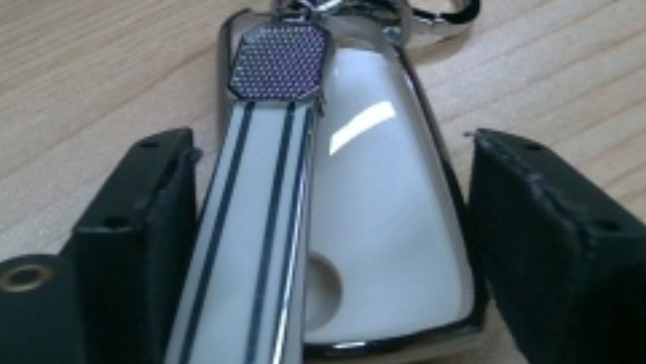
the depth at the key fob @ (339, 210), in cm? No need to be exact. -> 9
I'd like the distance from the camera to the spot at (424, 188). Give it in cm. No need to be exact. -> 9
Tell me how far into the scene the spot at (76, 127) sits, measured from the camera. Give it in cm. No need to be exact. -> 12
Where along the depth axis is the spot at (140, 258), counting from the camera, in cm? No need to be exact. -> 7
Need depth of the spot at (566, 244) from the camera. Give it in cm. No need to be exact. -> 7
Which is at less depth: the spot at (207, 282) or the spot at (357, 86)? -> spot at (207, 282)
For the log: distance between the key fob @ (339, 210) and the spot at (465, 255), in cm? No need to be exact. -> 2
